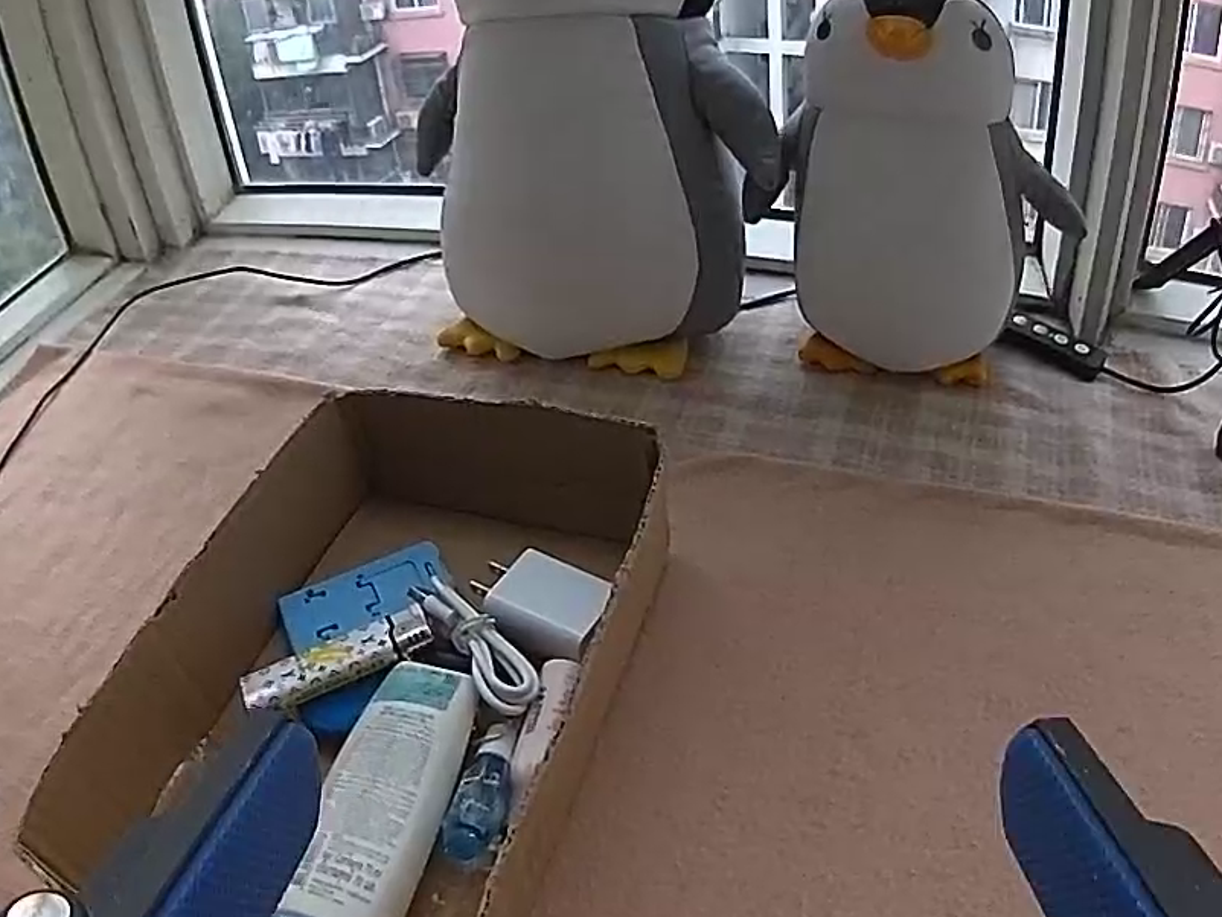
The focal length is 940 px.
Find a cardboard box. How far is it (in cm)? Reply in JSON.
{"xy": [377, 469], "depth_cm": 44.1}
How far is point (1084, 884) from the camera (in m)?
0.083
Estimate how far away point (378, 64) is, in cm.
62.8
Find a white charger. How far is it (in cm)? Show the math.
Pixel: (546, 607)
Edges: (519, 648), (566, 563)
Apparent span = sqrt((566 - 519)^2 + (648 - 563)^2) = 97 px
Physical span ≈ 3.9 cm
Distance from the camera = focal length * physical span / apparent span = 940 * 3.9 / 97 = 37.8 cm
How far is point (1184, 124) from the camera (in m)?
0.460
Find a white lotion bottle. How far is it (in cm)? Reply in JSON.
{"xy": [386, 792], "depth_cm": 29.3}
